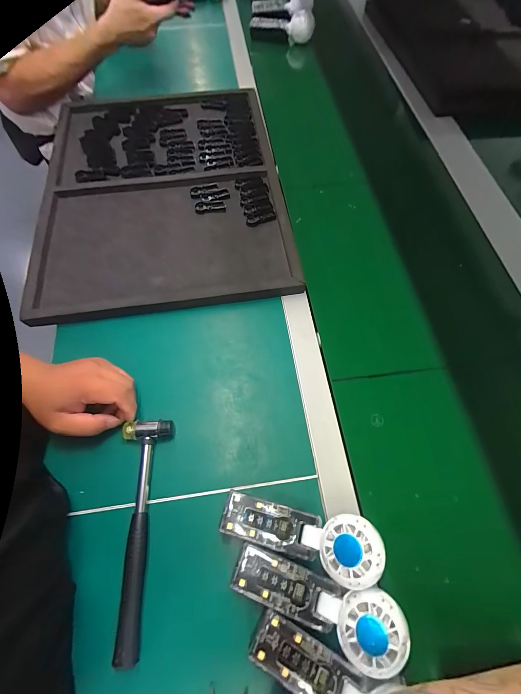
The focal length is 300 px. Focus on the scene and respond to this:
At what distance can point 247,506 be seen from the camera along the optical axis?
33.9 centimetres

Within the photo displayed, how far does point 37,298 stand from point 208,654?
497 millimetres

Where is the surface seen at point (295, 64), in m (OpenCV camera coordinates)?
(0.100, -0.819, 0.882)

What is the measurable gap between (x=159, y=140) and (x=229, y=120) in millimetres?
155

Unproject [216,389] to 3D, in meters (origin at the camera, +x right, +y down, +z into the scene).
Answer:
(-0.062, 0.059, 0.423)

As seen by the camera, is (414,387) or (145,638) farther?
(414,387)

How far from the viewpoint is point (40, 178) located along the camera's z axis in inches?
34.75

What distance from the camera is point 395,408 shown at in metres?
0.56

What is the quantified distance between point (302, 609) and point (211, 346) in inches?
12.63

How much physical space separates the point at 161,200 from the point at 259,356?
1.167ft

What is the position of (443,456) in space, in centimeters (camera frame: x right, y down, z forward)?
(31.6, 18.9, 52.6)

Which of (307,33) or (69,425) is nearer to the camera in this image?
(69,425)

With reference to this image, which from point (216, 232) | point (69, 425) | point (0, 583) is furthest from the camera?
point (216, 232)

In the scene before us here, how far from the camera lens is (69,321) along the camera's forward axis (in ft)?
1.50

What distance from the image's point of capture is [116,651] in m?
0.30

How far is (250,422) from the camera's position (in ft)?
1.34

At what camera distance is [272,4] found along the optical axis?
0.92m

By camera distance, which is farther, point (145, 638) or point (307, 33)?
point (307, 33)

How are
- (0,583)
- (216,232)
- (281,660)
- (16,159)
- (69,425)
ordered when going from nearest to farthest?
(0,583) < (281,660) < (69,425) < (216,232) < (16,159)

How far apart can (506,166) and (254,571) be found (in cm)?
171.9

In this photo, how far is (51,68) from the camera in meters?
0.56

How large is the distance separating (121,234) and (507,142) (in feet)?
4.88

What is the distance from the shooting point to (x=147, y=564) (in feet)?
1.12
